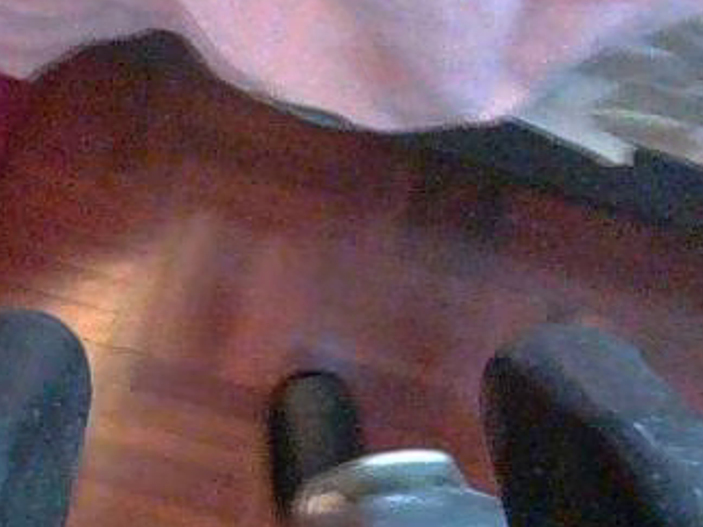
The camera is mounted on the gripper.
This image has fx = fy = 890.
How far does the reddish-brown parquet floor @ (218, 302) lie from the point of view of this shot, in cm?
About 65.0 cm

Where along the depth axis is the spot at pixel (94, 319), counting from the camera, in cm?
About 63.5 cm

Between the reddish-brown parquet floor @ (218, 302) and the spot at pixel (252, 495), how far is it, in cm?
About 14.7 cm

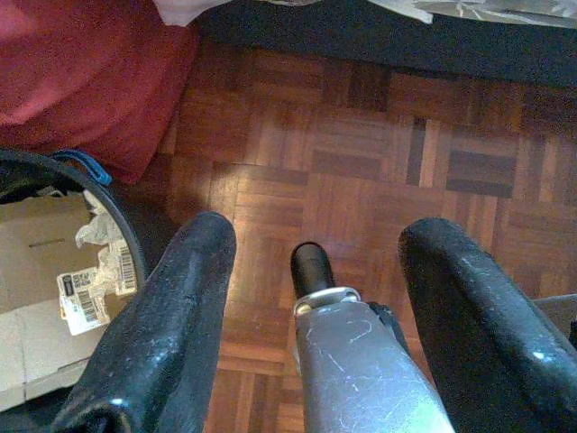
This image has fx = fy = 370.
How far does the black bin @ (81, 271) lie from the point of view of this shot, in cm?
About 52.1 cm

Where along the depth axis is the spot at pixel (470, 357), counting from the camera, in cm?
About 6.7 cm

Between the spot at pixel (97, 22) and the black bin @ (81, 271), how far is it, in cm?
About 32.9 cm

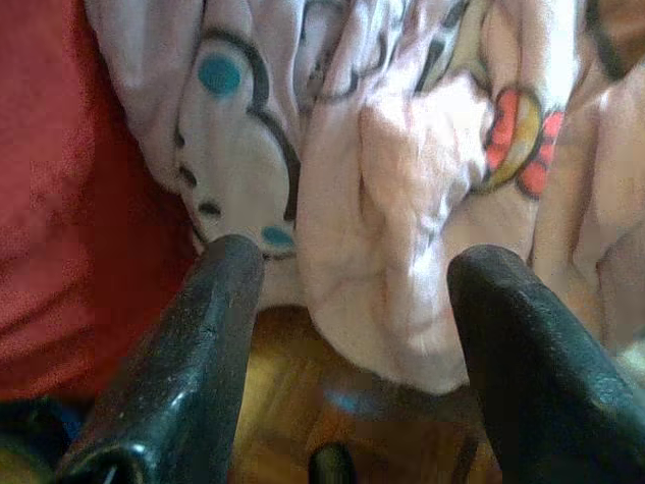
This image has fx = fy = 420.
How far does the spot at pixel (567, 160) lie from the point of view of this shot, in cm?
About 24.8 cm

Where along the depth axis is the spot at pixel (157, 157), counting from the camera, in cm?
About 31.6 cm

Between the spot at pixel (157, 157) and the spot at pixel (612, 307), how far is it, in cm?
About 32.3 cm

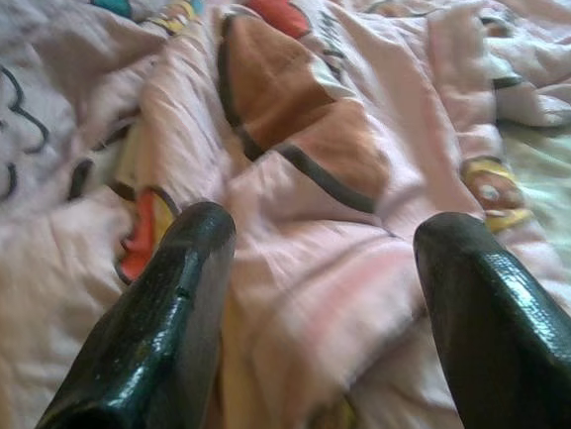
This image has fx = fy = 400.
How far does the blanket @ (313, 151) lie from the point of view of this shot, in cm?
About 23.5 cm

Where along the depth axis is the spot at pixel (206, 340), counting from the camera, in cm?
About 7.6 cm

Between the blanket @ (313, 151) and the spot at pixel (351, 173), how far is it, in cm?
About 2.7 cm

